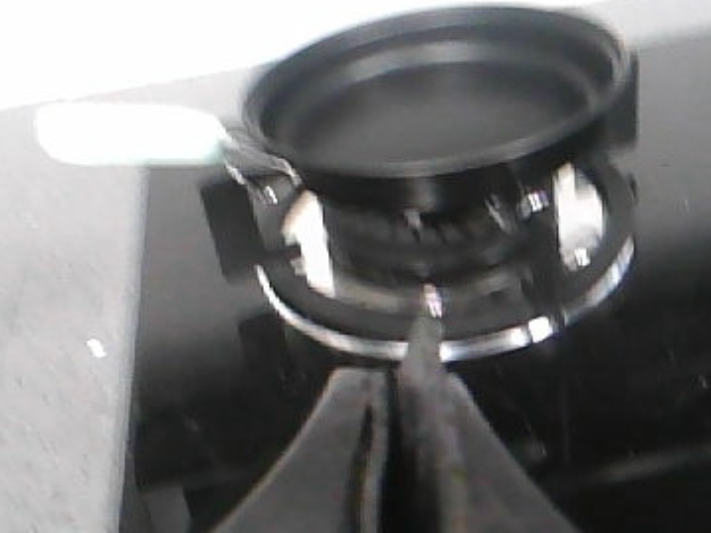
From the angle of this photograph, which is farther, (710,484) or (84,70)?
(84,70)

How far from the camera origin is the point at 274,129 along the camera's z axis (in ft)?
1.37

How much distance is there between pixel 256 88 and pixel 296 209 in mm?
66

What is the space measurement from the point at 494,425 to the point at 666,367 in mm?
71

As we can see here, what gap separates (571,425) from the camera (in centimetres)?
35.5

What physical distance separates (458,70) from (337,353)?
157 millimetres

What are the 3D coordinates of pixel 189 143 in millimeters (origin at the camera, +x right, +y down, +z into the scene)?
(-61, -45, 359)

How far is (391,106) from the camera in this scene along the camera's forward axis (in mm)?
461

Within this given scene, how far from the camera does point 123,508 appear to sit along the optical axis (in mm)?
358

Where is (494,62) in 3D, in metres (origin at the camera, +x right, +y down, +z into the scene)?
(0.067, -0.099, 0.464)

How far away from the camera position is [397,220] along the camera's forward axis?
0.41m

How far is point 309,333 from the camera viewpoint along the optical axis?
41.5cm

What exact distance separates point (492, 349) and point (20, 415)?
19.5 cm

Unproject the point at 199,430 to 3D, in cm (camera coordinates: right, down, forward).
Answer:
(-6.0, 6.3, 38.4)

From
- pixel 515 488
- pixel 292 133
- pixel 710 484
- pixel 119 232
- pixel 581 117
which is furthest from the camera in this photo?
pixel 119 232

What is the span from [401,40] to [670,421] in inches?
9.00

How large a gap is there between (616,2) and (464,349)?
0.39 metres

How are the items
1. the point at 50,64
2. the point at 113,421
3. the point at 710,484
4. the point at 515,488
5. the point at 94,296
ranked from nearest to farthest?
the point at 515,488 < the point at 710,484 < the point at 113,421 < the point at 94,296 < the point at 50,64

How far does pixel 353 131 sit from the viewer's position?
0.45 m

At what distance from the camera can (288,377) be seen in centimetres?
40.0

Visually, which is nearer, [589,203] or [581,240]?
[581,240]

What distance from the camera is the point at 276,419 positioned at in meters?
0.38
